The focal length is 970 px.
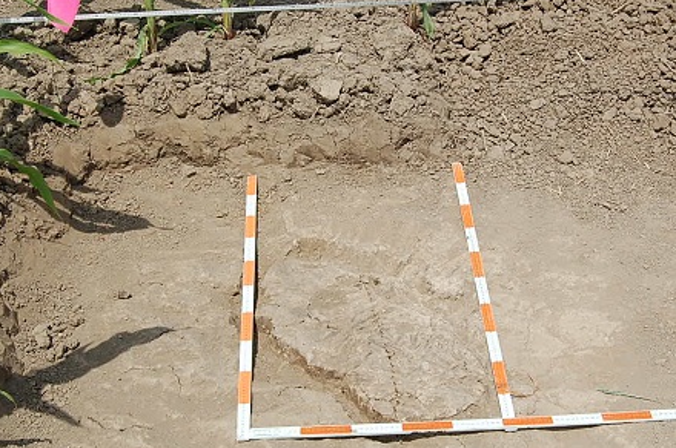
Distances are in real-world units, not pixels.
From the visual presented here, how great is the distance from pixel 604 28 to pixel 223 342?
2.48m

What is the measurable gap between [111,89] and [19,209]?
0.71 metres

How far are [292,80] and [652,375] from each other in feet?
6.67

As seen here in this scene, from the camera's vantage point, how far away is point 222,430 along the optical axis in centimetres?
341

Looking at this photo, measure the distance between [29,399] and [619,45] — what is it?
3.15 meters

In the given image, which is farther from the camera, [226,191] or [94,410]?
[226,191]

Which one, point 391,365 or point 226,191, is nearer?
point 391,365

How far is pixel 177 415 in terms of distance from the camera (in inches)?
137

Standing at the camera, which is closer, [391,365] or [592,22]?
[391,365]

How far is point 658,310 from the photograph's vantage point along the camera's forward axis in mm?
3850

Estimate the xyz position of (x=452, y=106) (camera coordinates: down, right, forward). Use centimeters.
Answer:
(-57, 55, 461)

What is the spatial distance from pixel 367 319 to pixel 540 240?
3.03 ft

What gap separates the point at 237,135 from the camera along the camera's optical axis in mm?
4416

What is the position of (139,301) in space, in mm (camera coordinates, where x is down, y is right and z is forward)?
(312, -799, 3929)

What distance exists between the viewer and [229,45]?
15.0 ft

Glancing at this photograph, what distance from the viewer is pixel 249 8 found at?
4411mm

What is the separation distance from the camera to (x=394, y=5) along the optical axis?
4.73 metres

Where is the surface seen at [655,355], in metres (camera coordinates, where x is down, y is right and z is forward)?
(0.51, 1.22, 3.68)

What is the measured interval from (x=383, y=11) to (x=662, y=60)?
1.39 meters

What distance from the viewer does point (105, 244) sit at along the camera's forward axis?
4.15 m

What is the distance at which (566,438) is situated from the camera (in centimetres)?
337
